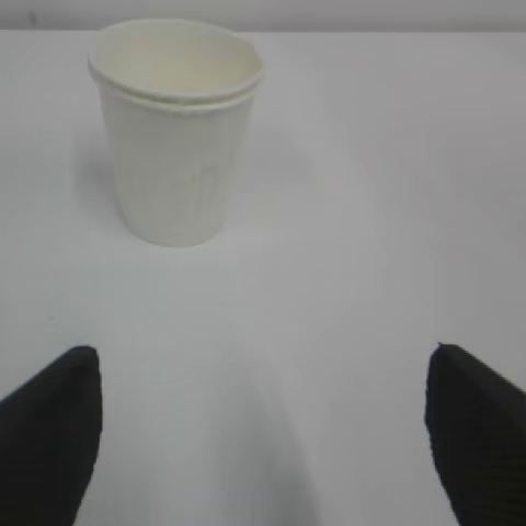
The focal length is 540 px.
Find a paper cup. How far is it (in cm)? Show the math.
Location: (178, 81)
Edges: (103, 114), (236, 148)
Size in the image = √((236 - 103)² + (148 - 114)²) = 137 px
Actual size ≈ 5.7 cm
Distance = focal length × actual size / size in the image = 540 × 5.7 / 137 = 22.5 cm
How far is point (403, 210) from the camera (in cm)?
29.7
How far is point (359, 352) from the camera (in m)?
0.221
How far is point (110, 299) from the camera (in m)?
0.229
